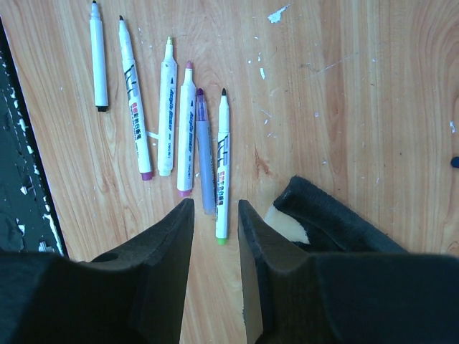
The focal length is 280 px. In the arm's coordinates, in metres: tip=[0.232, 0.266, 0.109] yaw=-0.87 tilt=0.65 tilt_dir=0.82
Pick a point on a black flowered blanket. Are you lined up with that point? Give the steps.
Black flowered blanket: pixel (330, 222)
Spot straight below the gripper: (228, 170)
Error right in the picture ≈ 0.083 m
Error up in the picture ≈ -0.037 m
Picture right, in the arm's axes = (cos(yaw), sin(yaw)) = (cos(-0.87), sin(-0.87)) = (0.645, -0.764)
Picture up, in the arm's axes = (-sin(yaw), cos(yaw)) = (0.764, 0.645)
Move = error right × picture right + error up × picture up = 0.083 × (0.645, -0.764) + (-0.037) × (0.764, 0.645) = (0.025, -0.087) m
Target = tip + move = (0.232, 0.266) + (0.025, -0.087) = (0.257, 0.179) m
Length of the move = √(0.025² + (-0.087)²) = 0.091 m
Lined up (within 0.02 m)? 0.091 ≥ 0.02, so no
